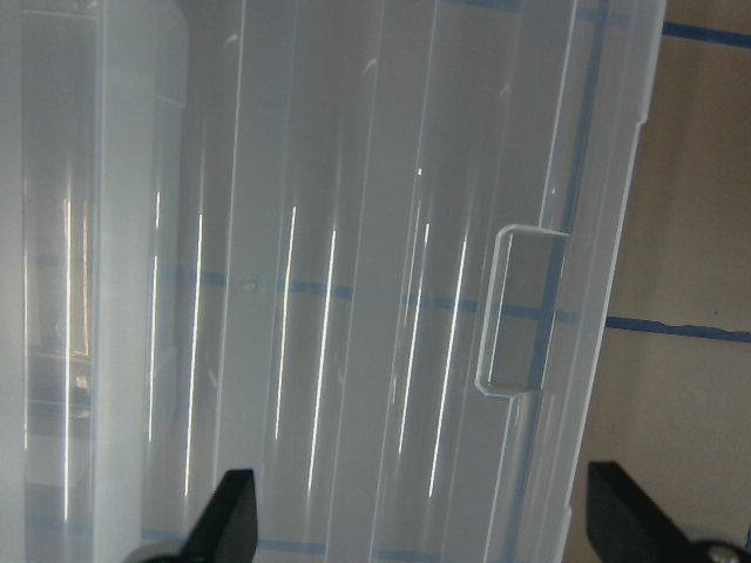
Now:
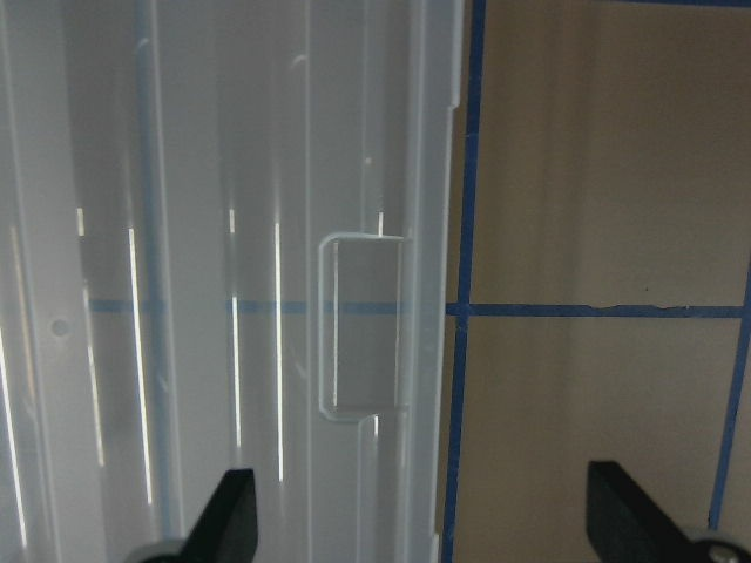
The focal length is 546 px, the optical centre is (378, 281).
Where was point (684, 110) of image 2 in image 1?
out of view
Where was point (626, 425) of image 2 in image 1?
[682, 438]
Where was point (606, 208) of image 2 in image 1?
[688, 232]
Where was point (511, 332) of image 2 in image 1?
hidden
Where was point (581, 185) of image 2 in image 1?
[668, 209]
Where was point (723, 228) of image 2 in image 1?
out of view
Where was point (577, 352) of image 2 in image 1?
[646, 365]
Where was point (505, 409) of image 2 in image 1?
hidden
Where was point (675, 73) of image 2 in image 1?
out of view
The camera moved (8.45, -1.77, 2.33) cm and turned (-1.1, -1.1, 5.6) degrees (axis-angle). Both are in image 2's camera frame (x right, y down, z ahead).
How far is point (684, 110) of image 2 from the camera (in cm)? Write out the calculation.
In image 1: out of view, so can't triangulate
Estimated depth ≈ 41.2 cm
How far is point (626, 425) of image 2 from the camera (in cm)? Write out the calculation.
In image 1: (682, 438)
Lens distortion: small
Corrected for the turn = (682, 438) rotated by (1.1, 1.1, -5.6) degrees = (708, 397)
Disparity in x = 708 - 626 = 82 px
Pixels from centre = 708 - 378 = 330 px
Depth = (focal length * move right - pixels from centre * move ahead) / disparity = (546 * 8.45 - 330 * 2.33) / 82 = (4613.7 - 768.9) / 82 = 3844.8 / 82 = 46.9 cm
